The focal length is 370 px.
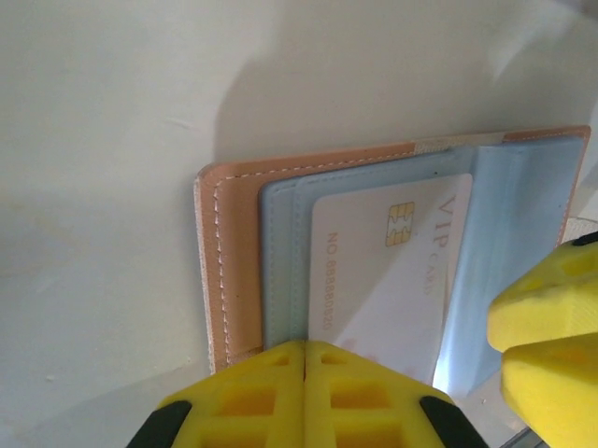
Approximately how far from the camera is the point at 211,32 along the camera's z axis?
6.6cm

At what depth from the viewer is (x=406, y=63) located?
0.302 ft

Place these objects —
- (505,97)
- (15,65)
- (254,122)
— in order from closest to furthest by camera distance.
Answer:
(15,65), (254,122), (505,97)

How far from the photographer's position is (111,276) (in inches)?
2.77

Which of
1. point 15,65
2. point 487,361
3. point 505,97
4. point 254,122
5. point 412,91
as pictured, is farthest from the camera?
point 487,361

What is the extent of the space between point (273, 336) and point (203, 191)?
1.52 inches

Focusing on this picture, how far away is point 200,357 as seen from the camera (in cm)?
8.7

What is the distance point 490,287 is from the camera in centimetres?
13.4

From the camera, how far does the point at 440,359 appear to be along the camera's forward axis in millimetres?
133

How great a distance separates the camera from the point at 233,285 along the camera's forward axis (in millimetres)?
80

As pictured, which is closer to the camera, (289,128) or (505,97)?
(289,128)

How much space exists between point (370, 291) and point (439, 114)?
5.4 cm

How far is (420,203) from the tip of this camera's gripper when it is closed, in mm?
52

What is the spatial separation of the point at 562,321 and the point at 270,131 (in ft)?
0.306

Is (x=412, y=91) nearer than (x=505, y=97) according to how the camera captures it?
Yes

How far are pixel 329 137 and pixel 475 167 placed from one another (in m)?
0.052

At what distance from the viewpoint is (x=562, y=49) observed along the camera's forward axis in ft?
0.414

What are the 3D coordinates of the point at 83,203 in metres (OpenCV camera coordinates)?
(-0.038, -0.003, 0.064)

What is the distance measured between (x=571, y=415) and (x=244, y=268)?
0.240 ft

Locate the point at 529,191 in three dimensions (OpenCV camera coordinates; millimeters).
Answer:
(82, -11, 129)

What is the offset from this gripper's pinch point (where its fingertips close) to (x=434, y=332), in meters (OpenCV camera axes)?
(0.044, 0.003, 0.031)

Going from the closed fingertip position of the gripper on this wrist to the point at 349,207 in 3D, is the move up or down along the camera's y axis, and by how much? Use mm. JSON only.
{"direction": "up", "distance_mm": 39}

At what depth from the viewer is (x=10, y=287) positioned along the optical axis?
0.062 m

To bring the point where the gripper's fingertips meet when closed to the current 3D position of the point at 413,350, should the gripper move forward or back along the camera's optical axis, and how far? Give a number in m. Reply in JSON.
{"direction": "forward", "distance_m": 0.028}

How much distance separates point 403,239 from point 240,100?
5.7cm

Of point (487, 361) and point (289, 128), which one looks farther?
point (487, 361)

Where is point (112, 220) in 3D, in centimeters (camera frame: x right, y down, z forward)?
(-3.4, 0.0, 6.7)
